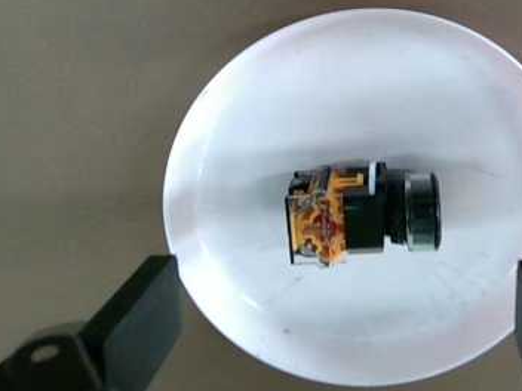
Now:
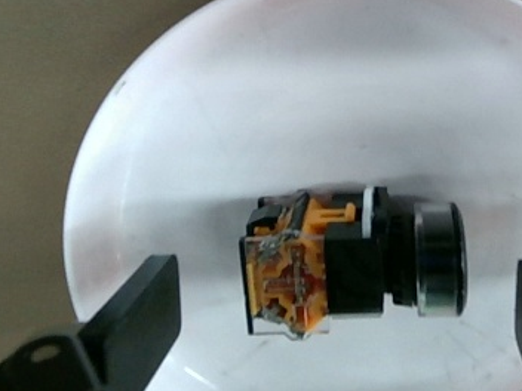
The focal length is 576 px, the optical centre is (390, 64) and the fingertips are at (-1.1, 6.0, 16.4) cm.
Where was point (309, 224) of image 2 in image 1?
[332, 187]
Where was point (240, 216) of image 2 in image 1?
[283, 183]
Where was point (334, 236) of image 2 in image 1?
[349, 194]
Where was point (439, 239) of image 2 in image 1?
[422, 197]
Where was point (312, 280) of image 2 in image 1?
[334, 225]
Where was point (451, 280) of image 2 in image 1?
[430, 224]
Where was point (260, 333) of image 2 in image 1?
[298, 264]
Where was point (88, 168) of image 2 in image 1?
[180, 151]
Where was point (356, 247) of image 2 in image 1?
[365, 202]
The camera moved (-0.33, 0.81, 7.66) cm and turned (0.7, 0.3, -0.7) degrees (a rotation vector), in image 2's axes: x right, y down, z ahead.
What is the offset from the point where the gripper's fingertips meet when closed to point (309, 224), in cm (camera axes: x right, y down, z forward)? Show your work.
Same point in image 1: (332, 187)
Lens distortion: small
With the camera's turn undone = (332, 187) rotated by (-0.7, -0.3, 0.7) degrees = (327, 194)
Disparity in y = 194 - 224 = -30 px
Pixels from centre = 194 - 64 = 130 px
Depth = (focal length × move down - pixels from centre × move ahead) / disparity = (576 × 0.81 - 130 × 7.66) / (-30) = (466.56 - 995.8) / (-30) = -529.24 / (-30) = 17.6 cm
Right of the camera = (x - centre x) × depth / focal length = (309 - 390) × 17.6 / 576 = -2.5 cm
Down from the camera = (y - centre y) × depth / focal length = (224 - 64) × 17.6 / 576 = 4.9 cm
From the fingertips = (right, down, depth) - fingertips = (-2.5, 4.9, 17.6) - (-1.1, 6.0, 16.4) = (-1.4, -1.1, 1.2) cm
Between the fingers? maybe
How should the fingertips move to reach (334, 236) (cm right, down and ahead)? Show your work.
Same point in image 1: (349, 194)
Lens distortion: small
With the camera's turn undone = (349, 194) rotated by (-0.7, -0.3, 0.7) degrees = (344, 201)
Disparity in y = 201 - 236 = -35 px
Pixels from centre = 201 - 64 = 137 px
Depth = (focal length × move down - pixels from centre × move ahead) / disparity = (576 × 0.81 - 137 × 7.66) / (-35) = (466.56 - 1049.42) / (-35) = -582.86 / (-35) = 16.7 cm
Right of the camera = (x - centre x) × depth / focal length = (334 - 390) × 16.7 / 576 = -1.6 cm
Down from the camera = (y - centre y) × depth / focal length = (236 - 64) × 16.7 / 576 = 5.0 cm
From the fingertips = (right, down, depth) - fingertips = (-1.6, 5.0, 16.7) - (-1.1, 6.0, 16.4) = (-0.5, -1.0, 0.3) cm
Between the fingers? yes
